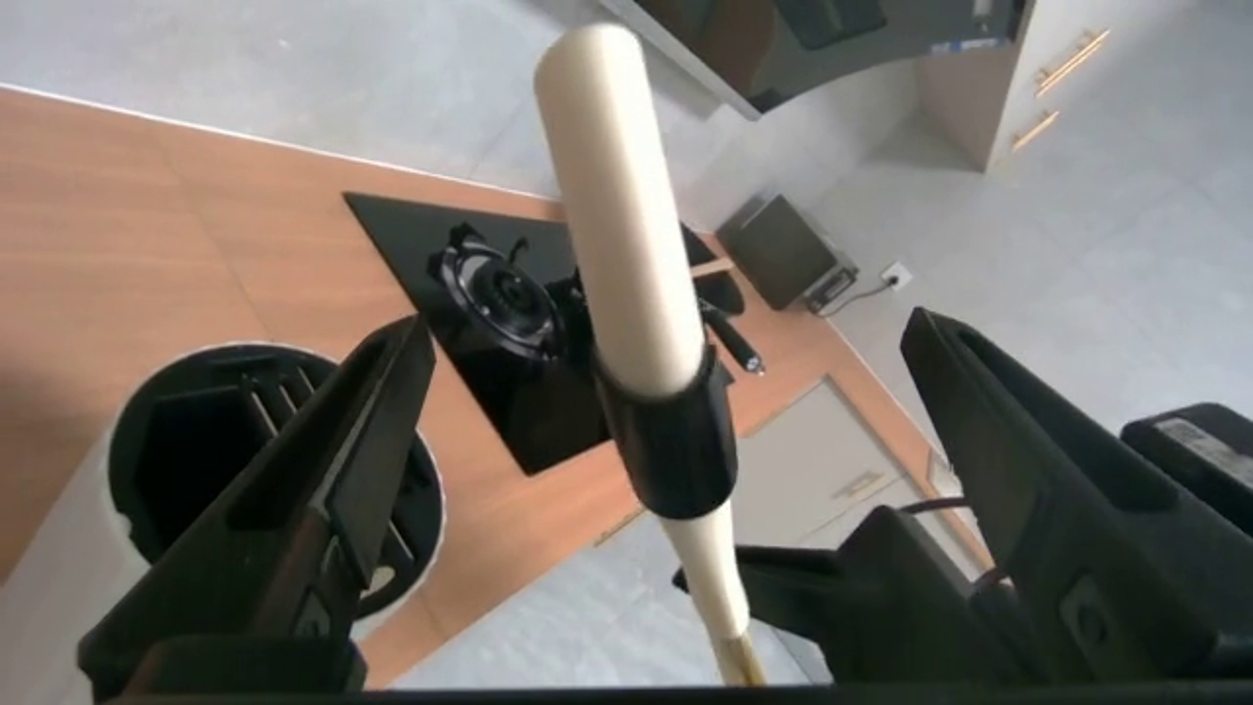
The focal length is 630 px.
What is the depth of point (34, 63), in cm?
51.5
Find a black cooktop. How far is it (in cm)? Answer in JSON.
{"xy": [533, 392], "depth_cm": 78.5}
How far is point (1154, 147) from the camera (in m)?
1.878
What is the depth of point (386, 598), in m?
0.257
